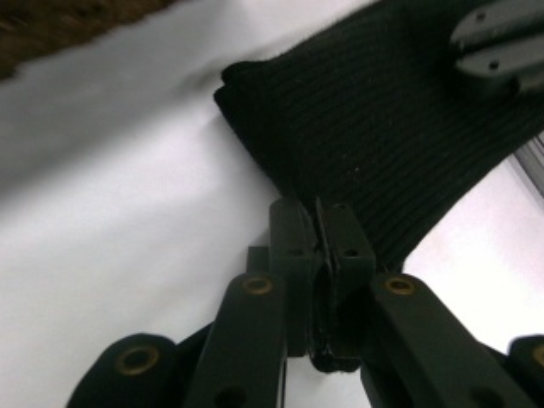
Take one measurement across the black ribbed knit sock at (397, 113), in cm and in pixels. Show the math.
Real span: about 6.9 cm
Opposite edges: (327, 29), (463, 193)
Apparent span = sqrt((463 - 327)^2 + (193 - 29)^2) = 213 px
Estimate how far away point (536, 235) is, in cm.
16.2
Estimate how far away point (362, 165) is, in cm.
10.4
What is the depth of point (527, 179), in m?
0.166
